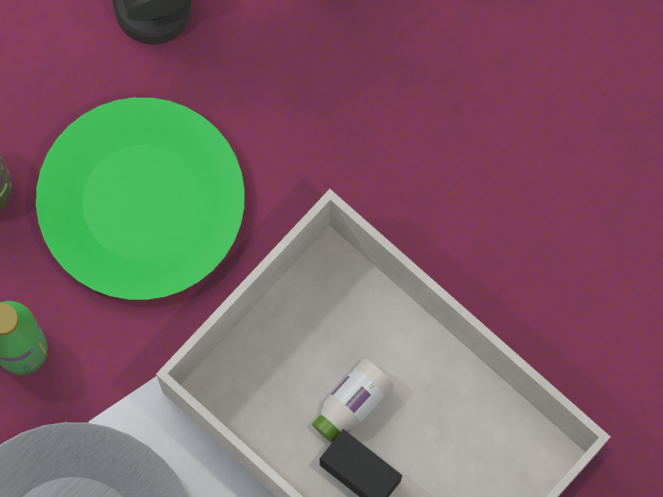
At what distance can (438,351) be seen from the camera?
8.655 ft

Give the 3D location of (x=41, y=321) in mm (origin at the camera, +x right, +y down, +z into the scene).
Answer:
(-307, 78, 2646)

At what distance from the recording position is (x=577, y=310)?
265.4cm

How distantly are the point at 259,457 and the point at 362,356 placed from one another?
0.200m

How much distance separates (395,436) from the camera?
2618 mm

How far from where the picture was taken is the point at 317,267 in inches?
104.60

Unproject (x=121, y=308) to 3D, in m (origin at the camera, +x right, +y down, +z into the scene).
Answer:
(-0.223, 0.064, 2.650)

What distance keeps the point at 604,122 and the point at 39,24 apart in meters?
0.622

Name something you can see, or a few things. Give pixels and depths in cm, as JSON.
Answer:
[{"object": "bottle", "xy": [352, 400], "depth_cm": 258.3}, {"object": "box", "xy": [359, 467], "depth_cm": 255.5}]

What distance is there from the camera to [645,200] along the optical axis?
8.794ft

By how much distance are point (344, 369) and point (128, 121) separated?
354 millimetres

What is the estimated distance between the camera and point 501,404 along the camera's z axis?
262.6 cm

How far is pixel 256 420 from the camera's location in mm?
2621

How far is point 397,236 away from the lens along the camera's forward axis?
8.759 feet

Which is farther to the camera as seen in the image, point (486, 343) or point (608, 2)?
point (608, 2)

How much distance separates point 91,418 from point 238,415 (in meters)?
0.154
